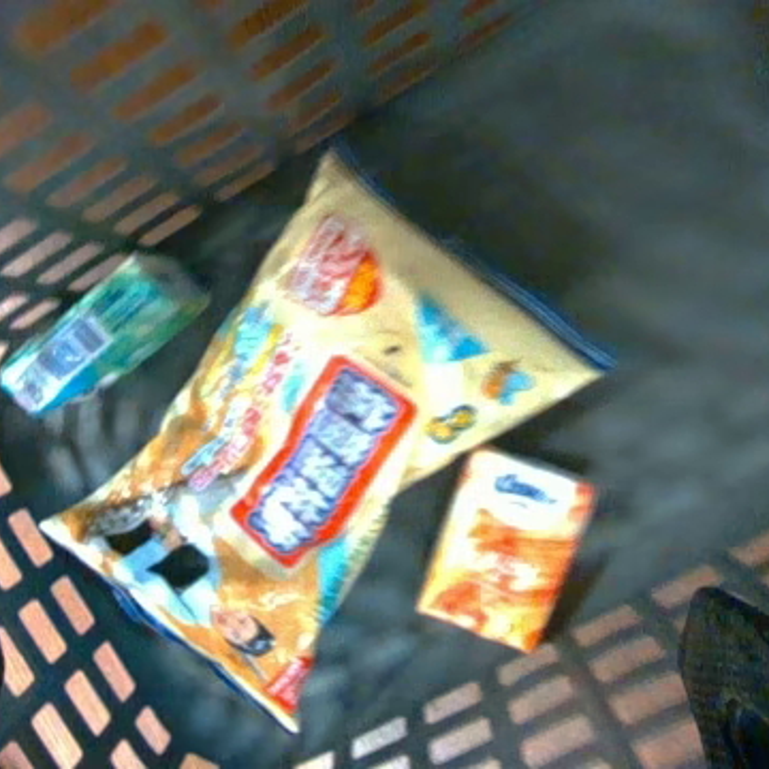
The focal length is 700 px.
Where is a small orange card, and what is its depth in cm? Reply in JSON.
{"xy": [518, 522], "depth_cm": 27.8}
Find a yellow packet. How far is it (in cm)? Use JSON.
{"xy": [389, 353], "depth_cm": 23.8}
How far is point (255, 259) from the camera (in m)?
0.304
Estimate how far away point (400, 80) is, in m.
0.262
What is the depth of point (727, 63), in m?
0.269
